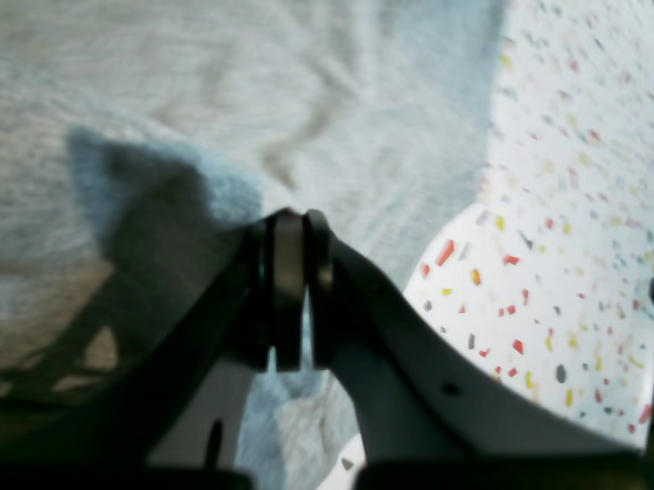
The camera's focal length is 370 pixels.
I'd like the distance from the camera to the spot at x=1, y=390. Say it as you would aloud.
Eleven centimetres
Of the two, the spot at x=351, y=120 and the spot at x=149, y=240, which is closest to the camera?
The spot at x=149, y=240
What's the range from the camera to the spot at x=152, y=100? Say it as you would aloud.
Fourteen centimetres
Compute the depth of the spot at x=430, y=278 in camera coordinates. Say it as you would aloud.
Twenty-three centimetres
